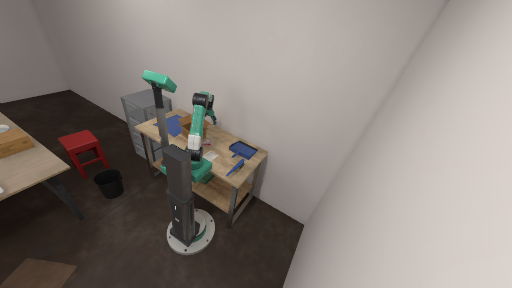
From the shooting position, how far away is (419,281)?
355 millimetres

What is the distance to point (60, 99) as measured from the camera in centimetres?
340.6

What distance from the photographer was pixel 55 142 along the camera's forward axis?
2603 mm

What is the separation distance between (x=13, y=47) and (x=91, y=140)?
8.272 ft

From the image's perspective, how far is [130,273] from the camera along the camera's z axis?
1.619 metres

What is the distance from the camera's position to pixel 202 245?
1858mm

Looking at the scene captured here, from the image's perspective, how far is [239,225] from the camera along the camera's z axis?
2.139m

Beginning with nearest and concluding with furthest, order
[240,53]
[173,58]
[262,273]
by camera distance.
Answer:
[240,53] → [262,273] → [173,58]

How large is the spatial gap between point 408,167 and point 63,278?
2.461m

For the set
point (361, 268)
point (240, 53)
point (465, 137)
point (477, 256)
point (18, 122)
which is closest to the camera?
point (477, 256)

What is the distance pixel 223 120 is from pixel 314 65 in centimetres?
112.9

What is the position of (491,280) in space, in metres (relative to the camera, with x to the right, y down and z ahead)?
(0.315, 0.182, 0.249)

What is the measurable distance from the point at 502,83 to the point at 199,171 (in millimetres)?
1426

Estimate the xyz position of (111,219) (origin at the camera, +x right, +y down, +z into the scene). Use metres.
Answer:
(-1.504, 0.786, 1.939)

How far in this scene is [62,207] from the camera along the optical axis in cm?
194.5

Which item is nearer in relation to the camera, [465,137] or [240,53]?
[465,137]

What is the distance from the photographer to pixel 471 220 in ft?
1.026

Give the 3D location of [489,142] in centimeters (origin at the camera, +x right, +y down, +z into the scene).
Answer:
(43.7, -0.3, 34.9)

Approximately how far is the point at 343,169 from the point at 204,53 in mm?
1676

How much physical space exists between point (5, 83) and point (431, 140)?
5.231m

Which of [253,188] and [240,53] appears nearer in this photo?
[240,53]

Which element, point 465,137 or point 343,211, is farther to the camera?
point 343,211

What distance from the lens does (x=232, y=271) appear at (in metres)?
1.769
